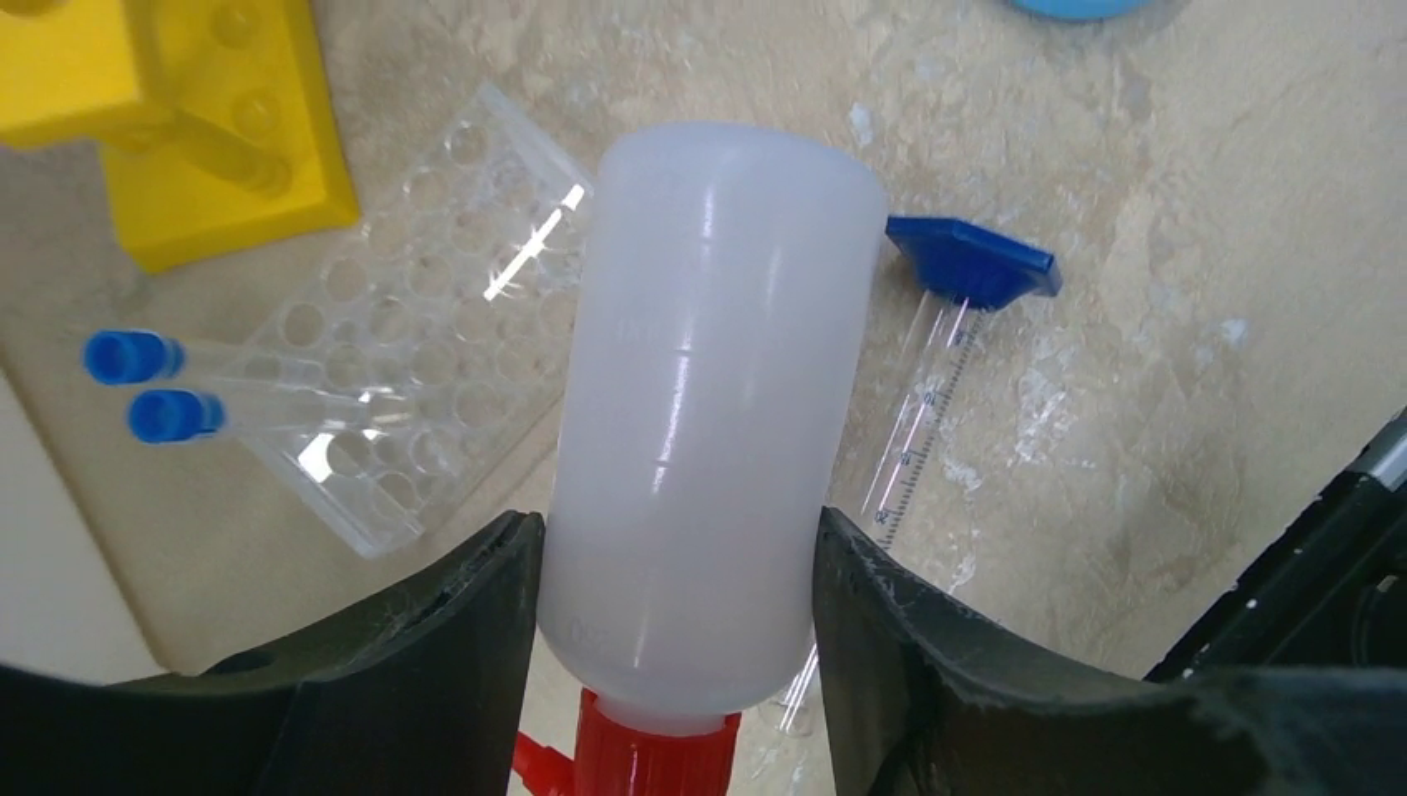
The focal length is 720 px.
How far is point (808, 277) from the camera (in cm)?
12.4
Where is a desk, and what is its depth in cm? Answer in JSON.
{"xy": [1195, 249], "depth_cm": 24.9}
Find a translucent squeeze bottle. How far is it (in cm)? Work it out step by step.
Pixel: (704, 367)
Opposite edges: (560, 445), (827, 485)
Apparent span = sqrt((827 - 560)**2 + (485 - 445)**2) = 270 px
Real span ~ 5.0 cm
Depth = focal length * real span / apparent span = 720 * 5.0 / 270 = 13.3 cm
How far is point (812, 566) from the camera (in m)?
0.13
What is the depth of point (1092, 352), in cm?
24.8
